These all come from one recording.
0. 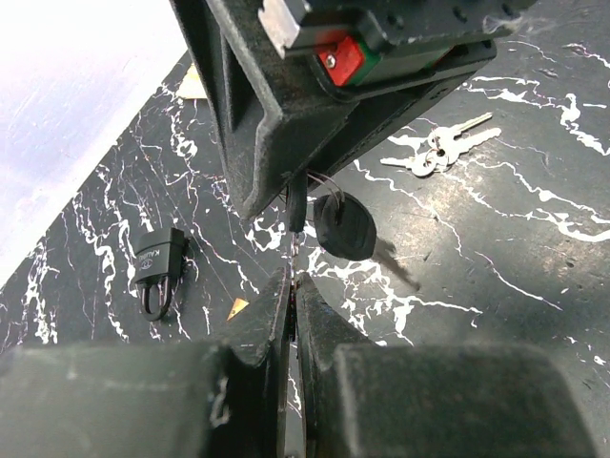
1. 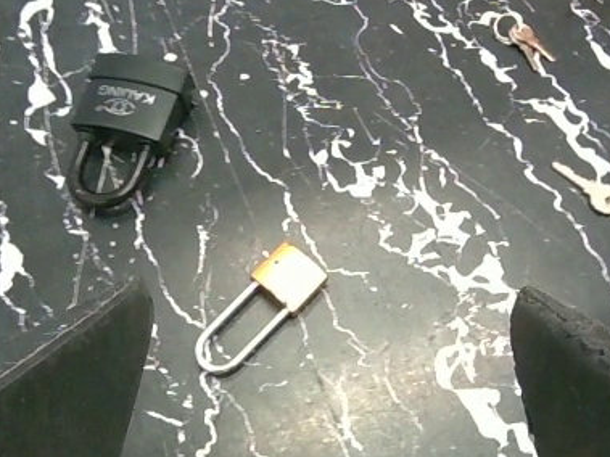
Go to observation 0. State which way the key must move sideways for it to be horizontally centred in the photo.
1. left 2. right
1
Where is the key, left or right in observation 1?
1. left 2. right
2
